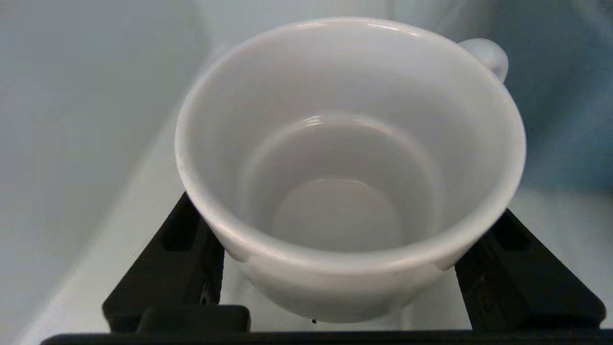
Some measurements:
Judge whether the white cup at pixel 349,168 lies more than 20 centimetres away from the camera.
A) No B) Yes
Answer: A
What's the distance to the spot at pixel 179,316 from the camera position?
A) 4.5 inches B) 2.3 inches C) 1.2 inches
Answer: B
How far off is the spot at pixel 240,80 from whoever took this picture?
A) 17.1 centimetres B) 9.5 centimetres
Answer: B
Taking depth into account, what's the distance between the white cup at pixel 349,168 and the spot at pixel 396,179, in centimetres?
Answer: 1.9 centimetres
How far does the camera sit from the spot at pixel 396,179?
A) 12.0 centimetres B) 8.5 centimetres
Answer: A
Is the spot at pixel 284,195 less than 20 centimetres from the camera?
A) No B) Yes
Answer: B
